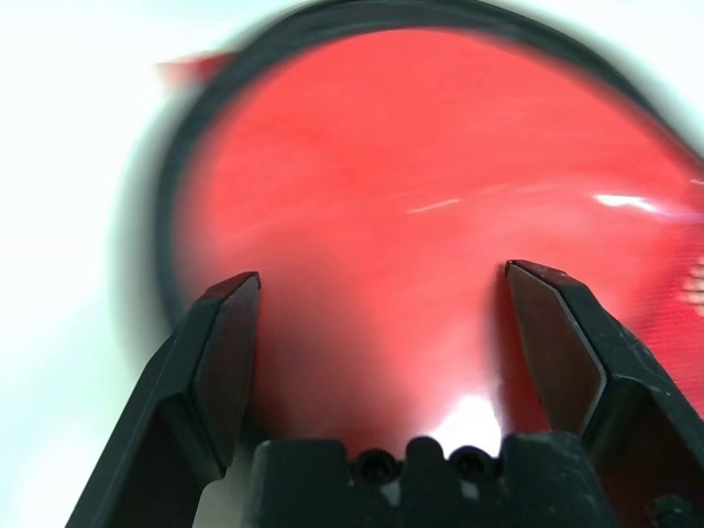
Now find how far the red fabric at pixel [419, 165] is from the point at [341, 396]. In m, please.
Answer: Taking depth into account, the point at [341, 396] and the red fabric at pixel [419, 165] are 0.076 m apart.
What distance is the red fabric at pixel [419, 165] from the camera at? In m, please.
Answer: Seen from the camera, the red fabric at pixel [419, 165] lies at a depth of 0.142 m.
Does the camera see the point at [395, 45] from a shorter distance than the point at [165, 387]? Write 1 for yes and 0 for no.
Answer: 0
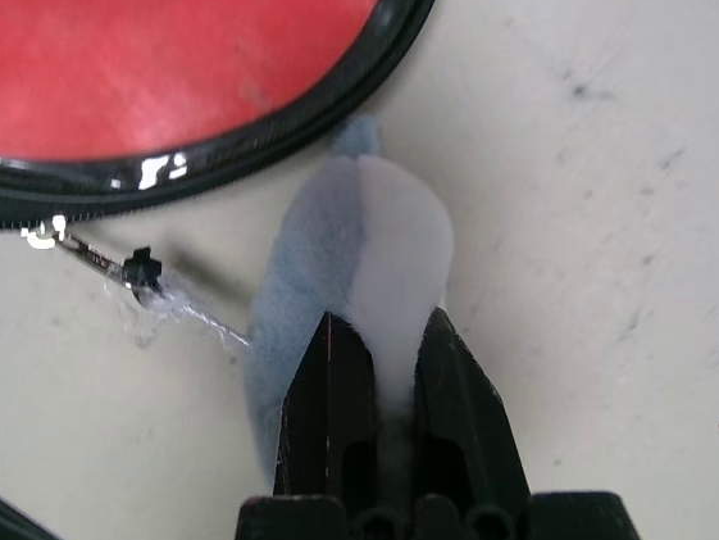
Now find how far the little plush at pixel [309, 258] is from the point at [347, 386]. In m, please.
Answer: Taking depth into account, the point at [347, 386] and the little plush at pixel [309, 258] are 0.040 m apart.
What distance is the point at [474, 403] from the camera at? In m, please.
Answer: Seen from the camera, the point at [474, 403] lies at a depth of 0.086 m.
Does the camera see the little plush at pixel [309, 258] from a shorter distance than the point at [347, 386]? Write 1 for yes and 0 for no.
Answer: 0
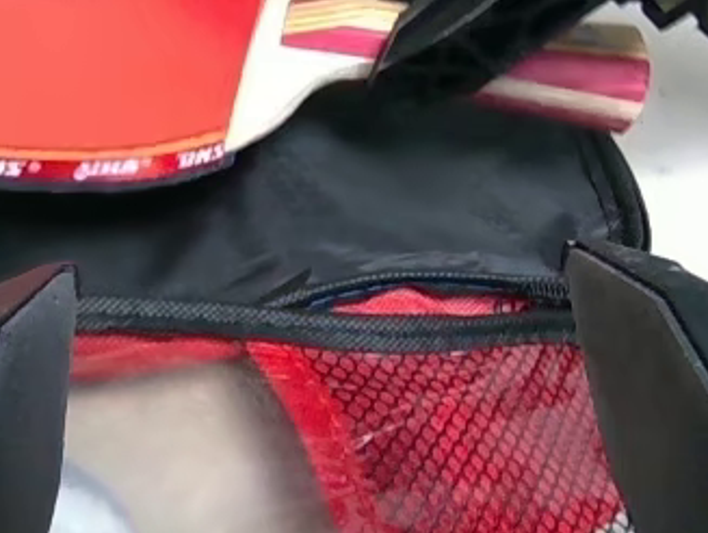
Now find how far the open red fabric case at pixel [217, 215] is from the round red rubber-faced ping-pong paddle at pixel [9, 22]. In m, please.
Answer: Taking depth into account, the round red rubber-faced ping-pong paddle at pixel [9, 22] and the open red fabric case at pixel [217, 215] are 0.086 m apart.
What distance is the point at [670, 414] from the camera at? In m, please.
Answer: Seen from the camera, the point at [670, 414] lies at a depth of 0.095 m.
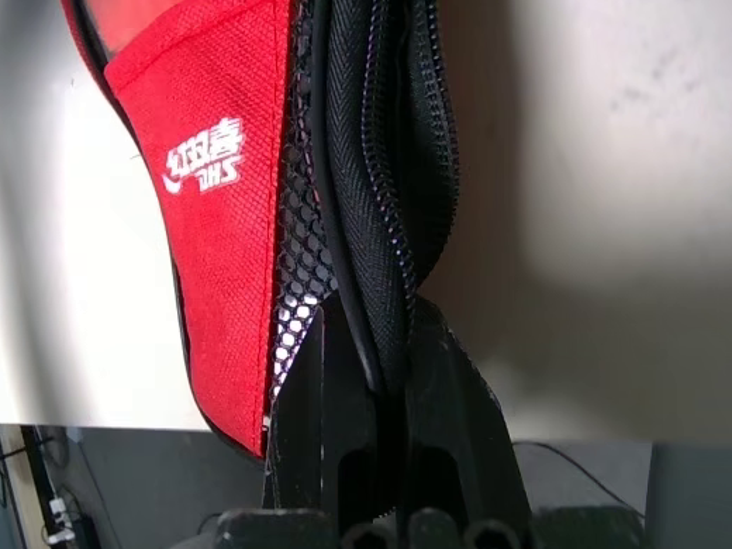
Now find how far the point at [275, 40] is from the point at [299, 166]. In m, please.
Answer: Taking depth into account, the point at [299, 166] and the point at [275, 40] are 0.026 m apart.
What distance is the point at [187, 311] from the camera at? In m, please.
Answer: Seen from the camera, the point at [187, 311] lies at a depth of 0.147 m.
